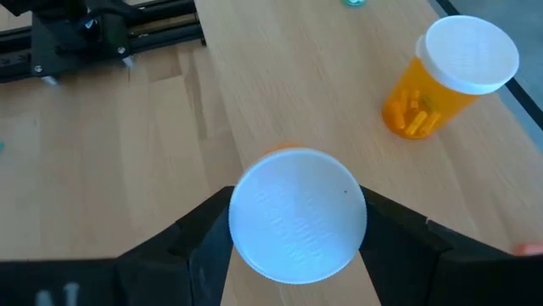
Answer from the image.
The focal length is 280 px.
How far back from the lens is the surface at (217,149)? Report lengths in centimeters. Number only.
33.7
Depth comparison between the surface at (247,286) and the shelf at (254,93): which is farther?
surface at (247,286)
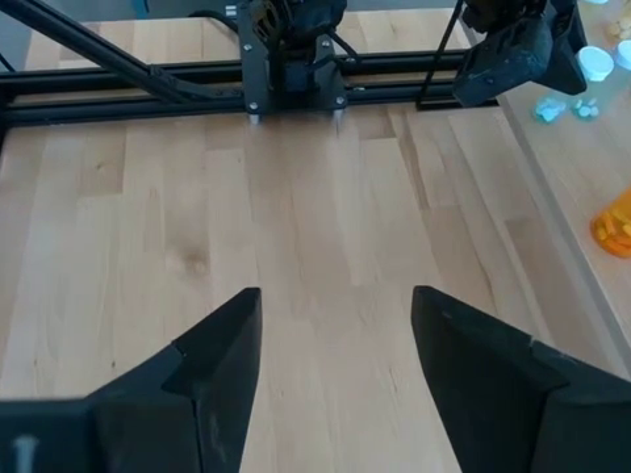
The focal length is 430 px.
How far back from the lens is the surface at (280,147)? Report lengths in centimeters. Number only.
51.5
Depth comparison between the surface at (622,96) and the surface at (383,67): which is farther?
surface at (383,67)
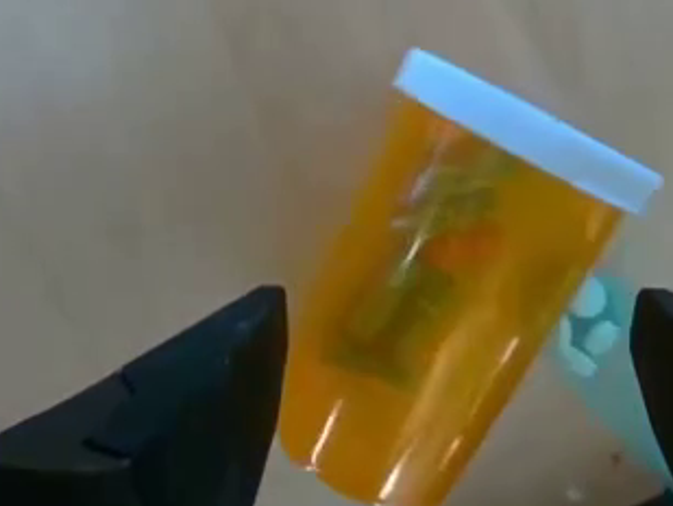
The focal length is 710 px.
How far back from the lens is the surface at (27,210)? Report lengths in centimeters. Number only.
12.7
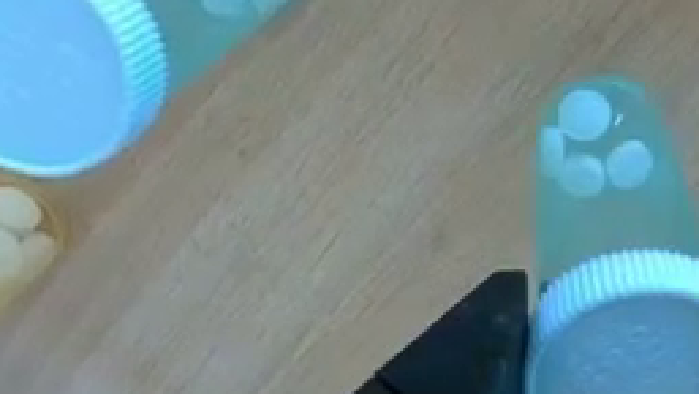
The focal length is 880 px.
How far back from the lens is the surface at (191,221)? Report lengths in centimeters. Number only.
18.2
